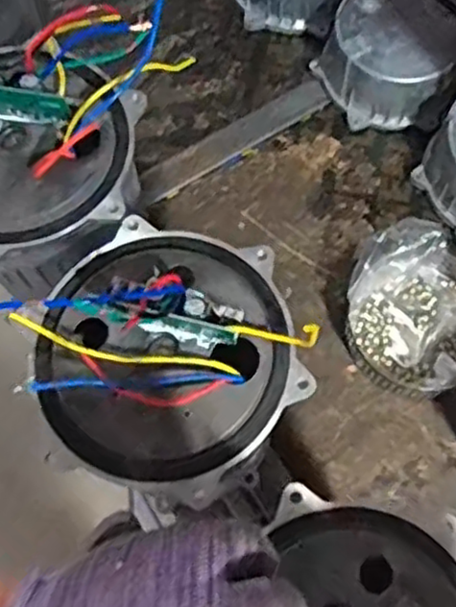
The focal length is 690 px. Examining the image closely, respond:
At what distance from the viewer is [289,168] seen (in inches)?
28.23

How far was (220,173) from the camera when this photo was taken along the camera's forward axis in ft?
2.362

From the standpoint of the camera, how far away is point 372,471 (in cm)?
61.8

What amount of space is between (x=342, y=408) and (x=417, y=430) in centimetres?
7.3

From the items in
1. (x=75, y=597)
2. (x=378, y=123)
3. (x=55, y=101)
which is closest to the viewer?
(x=75, y=597)

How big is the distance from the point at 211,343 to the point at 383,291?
306mm

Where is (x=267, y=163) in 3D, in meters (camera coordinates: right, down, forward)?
(0.042, -0.149, 0.721)

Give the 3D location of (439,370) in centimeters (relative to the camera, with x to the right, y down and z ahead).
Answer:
(18.4, 5.8, 58.7)

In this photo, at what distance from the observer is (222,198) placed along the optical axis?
71.1cm

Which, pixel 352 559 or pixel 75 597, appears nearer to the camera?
pixel 75 597

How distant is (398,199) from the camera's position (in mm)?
699

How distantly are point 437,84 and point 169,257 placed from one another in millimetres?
407

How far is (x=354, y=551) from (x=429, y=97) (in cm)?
48.8

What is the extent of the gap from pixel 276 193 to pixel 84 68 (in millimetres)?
300

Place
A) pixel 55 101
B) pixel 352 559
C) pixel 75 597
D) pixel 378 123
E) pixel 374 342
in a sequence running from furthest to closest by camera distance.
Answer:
pixel 378 123
pixel 374 342
pixel 55 101
pixel 352 559
pixel 75 597

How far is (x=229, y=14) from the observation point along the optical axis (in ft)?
2.557

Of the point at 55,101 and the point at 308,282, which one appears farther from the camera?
the point at 308,282

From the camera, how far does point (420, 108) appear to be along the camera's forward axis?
68.9 centimetres

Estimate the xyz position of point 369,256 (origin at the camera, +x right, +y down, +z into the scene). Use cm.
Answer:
(12.8, -4.3, 61.3)

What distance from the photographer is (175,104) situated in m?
0.756

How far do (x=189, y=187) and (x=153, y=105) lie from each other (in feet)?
0.375

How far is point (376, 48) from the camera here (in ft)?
2.179

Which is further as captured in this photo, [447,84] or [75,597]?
[447,84]
